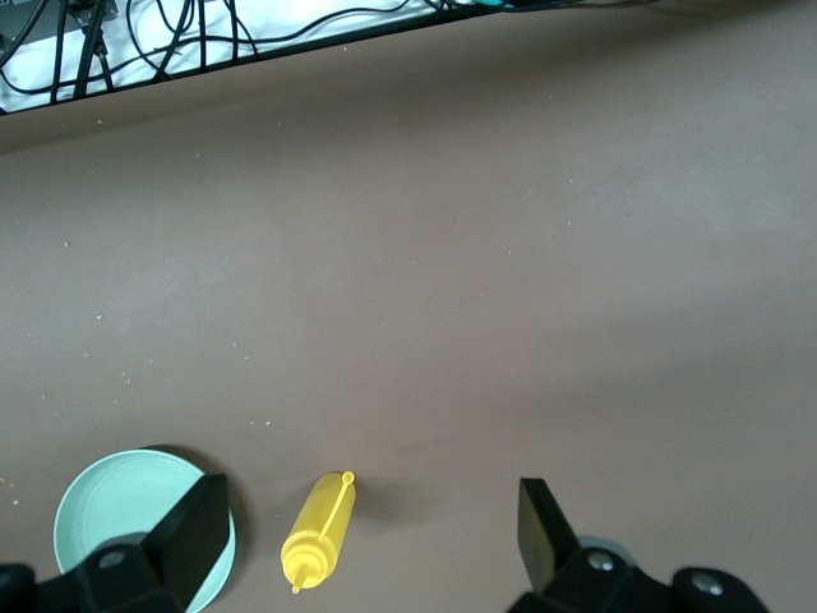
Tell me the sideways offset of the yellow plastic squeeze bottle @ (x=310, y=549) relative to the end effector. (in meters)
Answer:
0.070 left
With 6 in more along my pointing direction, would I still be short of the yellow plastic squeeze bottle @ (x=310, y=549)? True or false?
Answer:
True
